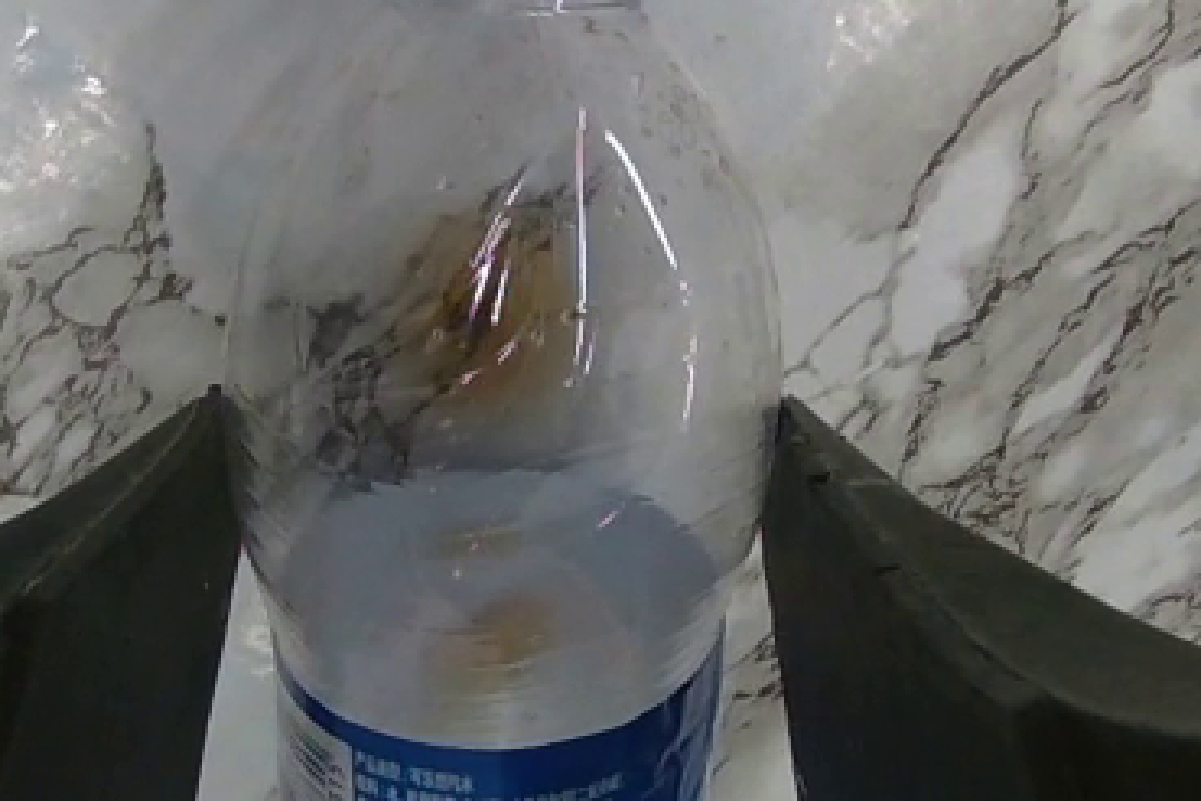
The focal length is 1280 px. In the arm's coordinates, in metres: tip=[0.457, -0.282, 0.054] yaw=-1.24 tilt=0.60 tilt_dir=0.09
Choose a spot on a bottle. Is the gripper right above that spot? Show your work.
Bottle: pixel (509, 359)
Going straight down, the gripper lands at: (504, 430)
Offset right in the image ≈ -0.001 m
Offset up in the image ≈ 0.017 m
Image right, in the arm's axes = (cos(yaw), sin(yaw)) = (cos(-1.24), sin(-1.24)) = (0.325, -0.946)
Image up, in the arm's axes = (-sin(yaw), cos(yaw)) = (0.946, 0.325)
Move = offset right × image right + offset up × image up = -0.001 × (0.325, -0.946) + 0.017 × (0.946, 0.325) = (0.016, 0.006) m
Goal = tip + move = (0.457, -0.282) + (0.016, 0.006) = (0.473, -0.276) m
Distance to move = √(0.016² + 0.006²) = 0.017 m
Lined up (within 0.02 m)? 0.017 < 0.02, so yes
